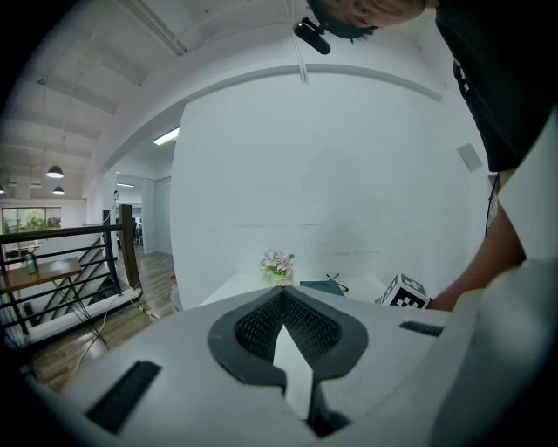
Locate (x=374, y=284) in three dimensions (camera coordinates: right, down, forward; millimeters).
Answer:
(487, 319, 549)

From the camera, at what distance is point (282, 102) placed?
0.679m

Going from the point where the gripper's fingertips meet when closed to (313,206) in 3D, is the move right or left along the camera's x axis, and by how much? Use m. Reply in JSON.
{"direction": "right", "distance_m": 0.171}

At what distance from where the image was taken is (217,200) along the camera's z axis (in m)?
0.772

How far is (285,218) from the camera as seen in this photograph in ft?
2.294

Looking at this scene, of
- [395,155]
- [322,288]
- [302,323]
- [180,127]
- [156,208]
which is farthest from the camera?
[156,208]

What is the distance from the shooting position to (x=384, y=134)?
58.0cm

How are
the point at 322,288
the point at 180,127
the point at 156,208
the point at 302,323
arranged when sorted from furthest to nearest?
1. the point at 156,208
2. the point at 180,127
3. the point at 322,288
4. the point at 302,323

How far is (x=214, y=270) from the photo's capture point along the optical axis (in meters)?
0.793

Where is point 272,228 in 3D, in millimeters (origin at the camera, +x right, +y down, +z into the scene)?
(-36, 35, 713)

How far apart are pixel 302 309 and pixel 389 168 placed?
876mm

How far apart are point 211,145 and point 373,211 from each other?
1092 millimetres

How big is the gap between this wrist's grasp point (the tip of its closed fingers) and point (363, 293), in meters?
0.591

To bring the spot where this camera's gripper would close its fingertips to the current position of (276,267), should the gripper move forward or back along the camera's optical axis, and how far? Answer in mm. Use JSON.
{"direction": "forward", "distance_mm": 426}

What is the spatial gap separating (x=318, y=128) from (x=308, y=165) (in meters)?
0.244

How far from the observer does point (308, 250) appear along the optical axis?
68.3 centimetres

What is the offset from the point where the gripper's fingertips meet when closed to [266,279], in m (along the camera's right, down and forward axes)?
(-0.067, 0.215, 0.468)

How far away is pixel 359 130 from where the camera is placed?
607mm

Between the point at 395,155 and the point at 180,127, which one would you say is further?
the point at 180,127

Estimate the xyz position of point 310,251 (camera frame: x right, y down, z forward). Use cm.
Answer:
(16.9, 15.5, 68.1)

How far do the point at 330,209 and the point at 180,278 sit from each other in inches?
47.50

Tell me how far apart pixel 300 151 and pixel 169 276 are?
3.231 m

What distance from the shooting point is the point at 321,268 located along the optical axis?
674mm

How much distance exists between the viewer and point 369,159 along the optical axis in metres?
0.608

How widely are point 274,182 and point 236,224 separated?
32.8cm

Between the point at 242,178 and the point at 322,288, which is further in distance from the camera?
the point at 242,178

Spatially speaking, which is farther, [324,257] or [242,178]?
[242,178]
